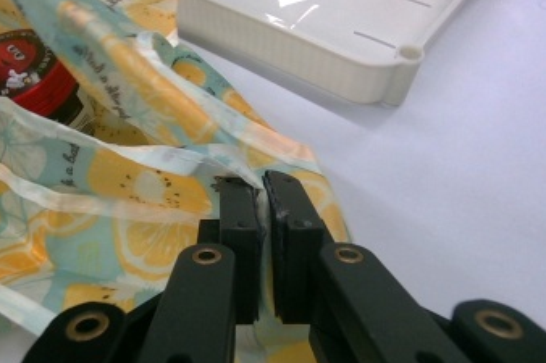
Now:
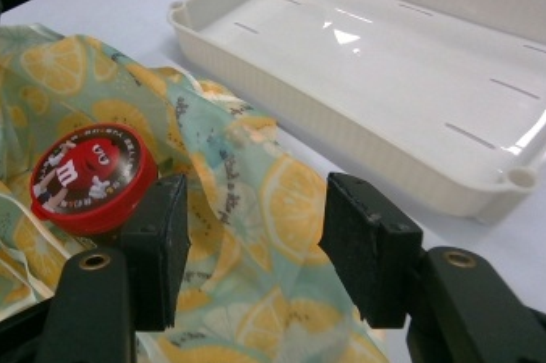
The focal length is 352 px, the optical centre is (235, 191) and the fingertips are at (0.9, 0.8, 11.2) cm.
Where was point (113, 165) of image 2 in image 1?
[30, 59]
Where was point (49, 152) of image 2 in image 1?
out of view
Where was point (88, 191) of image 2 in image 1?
[4, 82]
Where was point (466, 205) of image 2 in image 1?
[370, 89]
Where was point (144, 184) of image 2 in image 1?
[63, 77]
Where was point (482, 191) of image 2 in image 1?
[380, 66]
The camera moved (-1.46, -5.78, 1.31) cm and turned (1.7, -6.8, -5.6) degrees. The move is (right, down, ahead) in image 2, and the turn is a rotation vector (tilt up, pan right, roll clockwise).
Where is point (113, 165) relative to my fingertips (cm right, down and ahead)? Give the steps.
Match in image 1: (30, 59)
Lens distortion: small
Without the rotation = (30, 59) rotated by (-1.7, 6.8, 5.6) degrees = (96, 62)
Parallax in y = 62 - 165 = -103 px
Pixels from centre = 62 - 191 = -129 px
Depth = (focal length × move down - pixels from centre × move ahead) / parallax = (352 × (-5.78) - (-129) × 1.31) / (-103) = (-2034.56 - (-168.99)) / (-103) = -1865.57 / (-103) = 18.1 cm
Right of the camera = (x - centre x) × depth / focal length = (113 - 235) × 18.1 / 352 = -6.3 cm
Down from the camera = (y - centre y) × depth / focal length = (165 - 191) × 18.1 / 352 = -1.3 cm
Offset = (right, down, depth) - fingertips = (-6.3, -1.3, 18.1) - (0.9, 0.8, 11.2) = (-7.2, -2.1, 6.9) cm
Between the fingers? no
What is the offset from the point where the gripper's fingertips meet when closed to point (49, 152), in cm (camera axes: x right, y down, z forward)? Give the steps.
Match in image 1: out of view, so can't triangulate
Depth by eye ≈ 19.3 cm
Right of the camera = (x - centre x) × depth / focal length = (49 - 235) × 19.3 / 352 = -10.2 cm
Down from the camera = (y - centre y) × depth / focal length = (152 - 191) × 19.3 / 352 = -2.1 cm
Offset = (right, down, depth) - fingertips = (-10.2, -2.1, 19.3) - (0.9, 0.8, 11.2) = (-11.1, -2.9, 8.1) cm
Between the fingers? no
